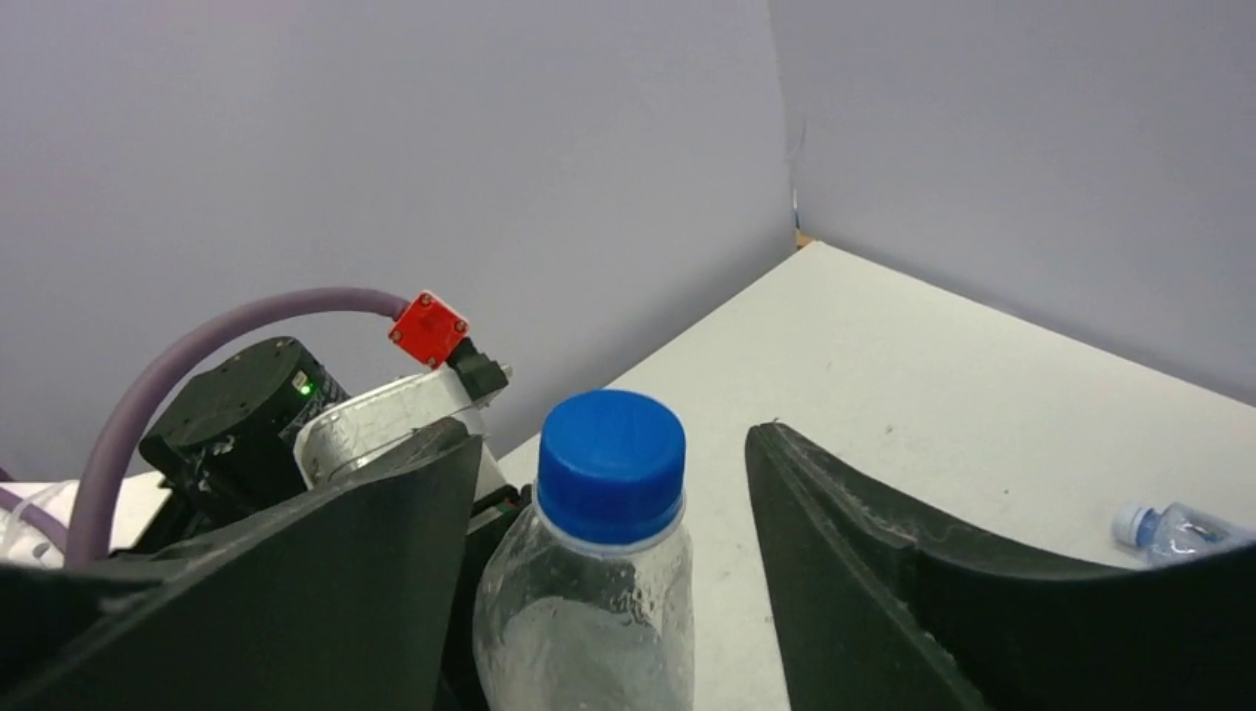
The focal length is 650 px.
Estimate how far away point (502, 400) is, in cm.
80.3
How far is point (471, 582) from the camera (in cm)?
19.6
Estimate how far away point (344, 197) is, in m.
0.599
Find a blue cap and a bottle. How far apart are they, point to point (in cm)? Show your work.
Blue cap: at (612, 433), depth ≈ 12.3 cm
Bottle: at (582, 628), depth ≈ 13.3 cm
Gap in the image plane ≈ 4.2 cm
Depth gap = 13.3 - 12.3 = 1.0 cm
Total distance = √(gap in the image plane² + depth gap²) = √(4.2² + 1.0²) = 4.3 cm
